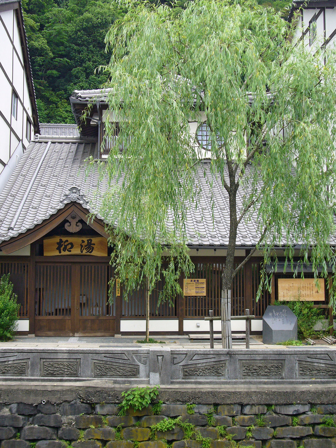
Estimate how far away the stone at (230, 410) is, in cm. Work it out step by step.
Endpoints: (217, 410), (240, 410)
Actual span ~ 34.1 cm
Apparent span = 240 - 217 = 23 px
Focal length ~ 630 px
Depth = focal length * actual span / apparent span = 630 * 34.1 / 23 = 934.0 cm
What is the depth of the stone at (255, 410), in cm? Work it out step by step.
Endpoints: (242, 409), (266, 409)
Actual span ~ 35.8 cm
Apparent span = 266 - 242 = 24 px
Depth = focal length * actual span / apparent span = 630 * 35.8 / 24 = 939.8 cm
